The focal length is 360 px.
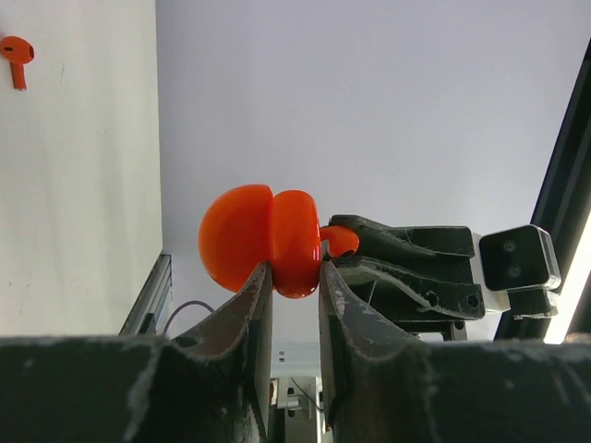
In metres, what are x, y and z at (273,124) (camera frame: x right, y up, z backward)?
(-0.056, 0.200, -0.745)

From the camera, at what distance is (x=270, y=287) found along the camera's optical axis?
0.130 m

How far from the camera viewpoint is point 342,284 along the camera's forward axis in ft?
0.381

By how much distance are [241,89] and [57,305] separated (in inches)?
21.24

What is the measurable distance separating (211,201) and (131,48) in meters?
0.359

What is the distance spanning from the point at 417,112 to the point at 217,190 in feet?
1.530

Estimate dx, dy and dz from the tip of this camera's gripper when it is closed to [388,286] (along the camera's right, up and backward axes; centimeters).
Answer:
(5.4, -2.0, -6.4)

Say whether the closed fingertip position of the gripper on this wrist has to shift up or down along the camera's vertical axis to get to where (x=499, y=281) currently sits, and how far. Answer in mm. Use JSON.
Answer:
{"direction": "down", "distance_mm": 23}

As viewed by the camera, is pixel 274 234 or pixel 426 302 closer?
pixel 274 234

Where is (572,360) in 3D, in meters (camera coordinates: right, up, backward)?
(0.025, -0.013, -0.033)

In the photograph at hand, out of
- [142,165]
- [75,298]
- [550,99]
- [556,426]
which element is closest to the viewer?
[556,426]

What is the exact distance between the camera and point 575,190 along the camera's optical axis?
2.307 meters

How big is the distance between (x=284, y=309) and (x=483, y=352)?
835mm

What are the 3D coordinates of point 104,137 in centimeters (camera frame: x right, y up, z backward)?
(-21.5, 9.1, -39.1)

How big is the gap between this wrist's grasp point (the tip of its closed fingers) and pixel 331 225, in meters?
0.037

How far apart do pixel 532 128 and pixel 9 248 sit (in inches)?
38.47

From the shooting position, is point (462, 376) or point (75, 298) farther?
point (75, 298)

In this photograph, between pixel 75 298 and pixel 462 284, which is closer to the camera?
pixel 462 284

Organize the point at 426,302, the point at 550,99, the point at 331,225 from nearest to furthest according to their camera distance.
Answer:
the point at 331,225 < the point at 426,302 < the point at 550,99

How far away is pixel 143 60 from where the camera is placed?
1.753 ft

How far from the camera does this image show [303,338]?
0.877 meters

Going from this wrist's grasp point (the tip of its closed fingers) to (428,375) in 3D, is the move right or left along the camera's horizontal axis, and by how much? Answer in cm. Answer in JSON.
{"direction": "right", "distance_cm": 1.7}

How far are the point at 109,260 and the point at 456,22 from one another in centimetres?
77.4

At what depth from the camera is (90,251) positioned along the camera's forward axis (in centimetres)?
36.1

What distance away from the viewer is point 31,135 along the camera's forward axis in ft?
0.819

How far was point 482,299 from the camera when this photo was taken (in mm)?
228

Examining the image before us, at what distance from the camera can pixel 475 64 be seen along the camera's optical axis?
765 millimetres
